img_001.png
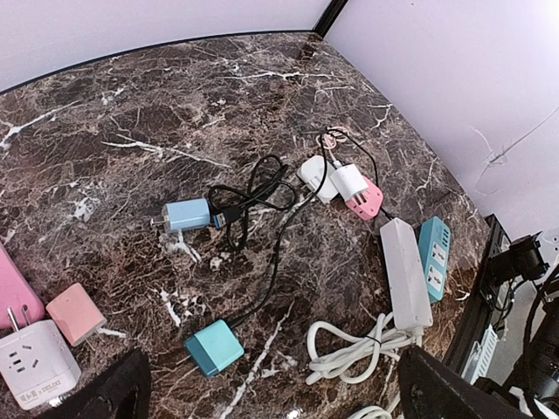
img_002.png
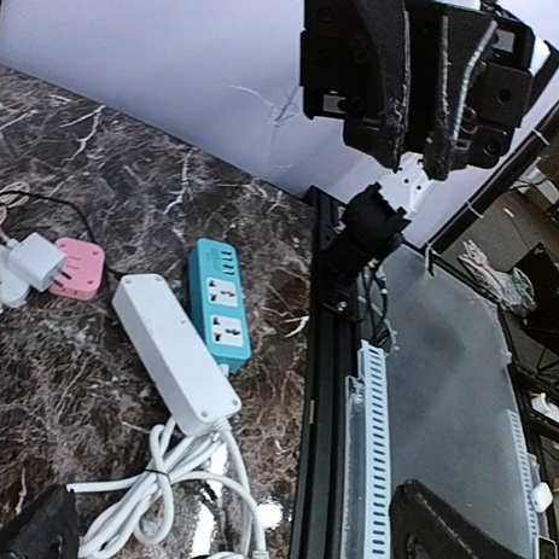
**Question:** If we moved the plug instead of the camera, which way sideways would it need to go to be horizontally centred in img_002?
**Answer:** Right.

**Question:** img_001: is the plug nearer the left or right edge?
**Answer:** Left.

